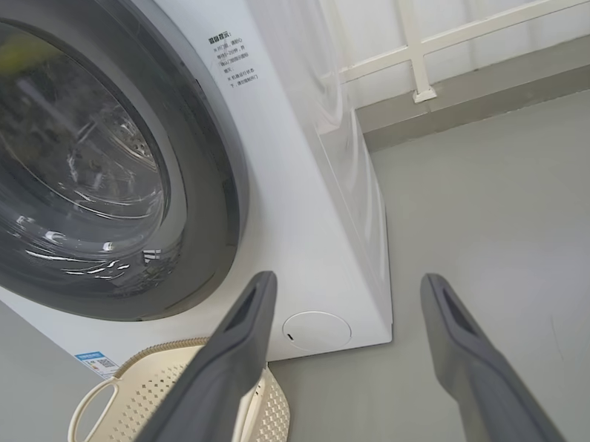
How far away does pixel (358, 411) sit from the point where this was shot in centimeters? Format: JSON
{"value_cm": 50.1}
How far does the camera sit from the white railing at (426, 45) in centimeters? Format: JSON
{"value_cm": 99.8}
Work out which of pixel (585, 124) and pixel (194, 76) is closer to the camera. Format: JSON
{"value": "pixel (194, 76)"}
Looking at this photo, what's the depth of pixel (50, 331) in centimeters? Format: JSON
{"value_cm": 65.0}
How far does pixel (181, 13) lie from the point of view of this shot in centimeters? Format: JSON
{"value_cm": 32.1}
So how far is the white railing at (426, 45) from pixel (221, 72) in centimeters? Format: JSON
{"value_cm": 87.0}
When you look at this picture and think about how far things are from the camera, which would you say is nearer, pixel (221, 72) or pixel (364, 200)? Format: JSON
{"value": "pixel (221, 72)"}
